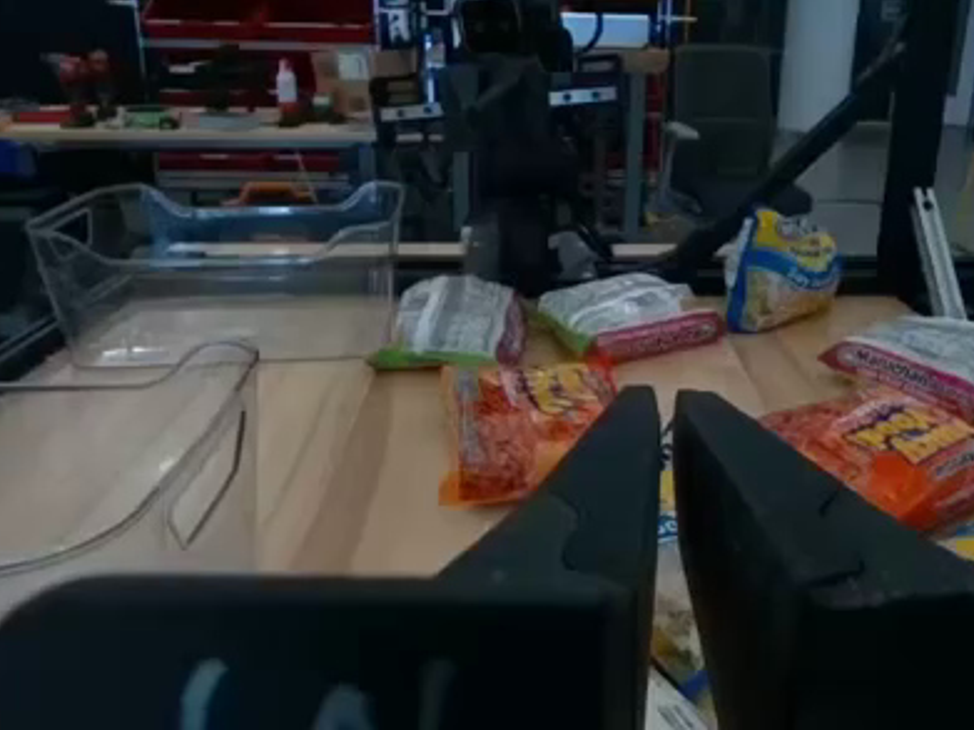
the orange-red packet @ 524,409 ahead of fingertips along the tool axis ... 340 mm.
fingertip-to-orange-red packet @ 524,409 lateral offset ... 59 mm to the left.
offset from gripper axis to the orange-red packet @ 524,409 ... 59 mm to the left and 181 mm down.
